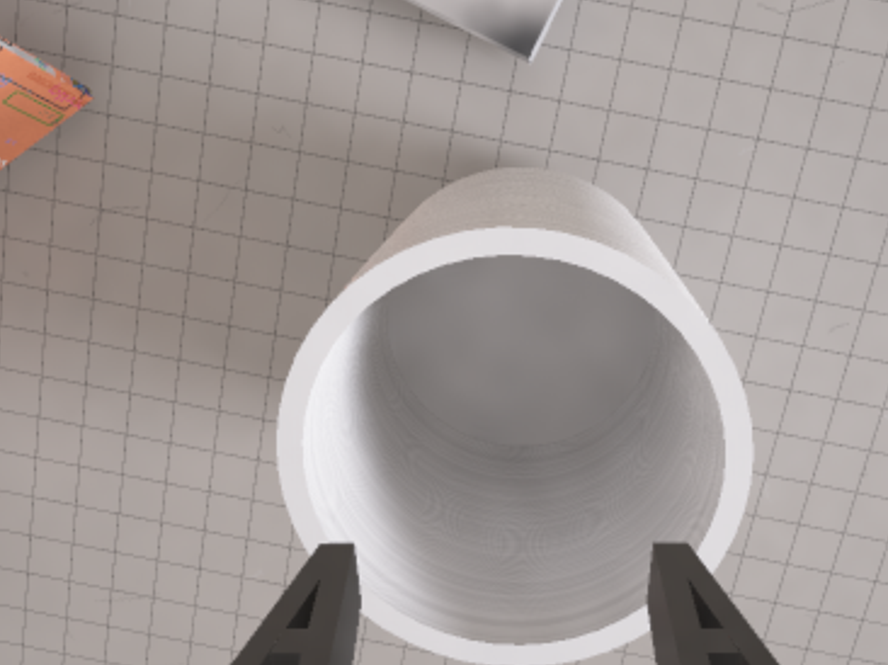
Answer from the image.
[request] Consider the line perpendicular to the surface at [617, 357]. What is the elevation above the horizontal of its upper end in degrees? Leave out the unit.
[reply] 90
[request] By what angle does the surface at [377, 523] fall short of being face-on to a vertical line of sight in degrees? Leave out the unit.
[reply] 89
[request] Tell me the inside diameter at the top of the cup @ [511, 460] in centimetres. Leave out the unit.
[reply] 6.5
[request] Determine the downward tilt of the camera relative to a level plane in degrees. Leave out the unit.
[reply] 71
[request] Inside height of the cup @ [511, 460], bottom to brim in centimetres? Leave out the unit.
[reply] 7.2
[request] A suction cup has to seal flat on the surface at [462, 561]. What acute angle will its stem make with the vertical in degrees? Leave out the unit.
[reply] 89
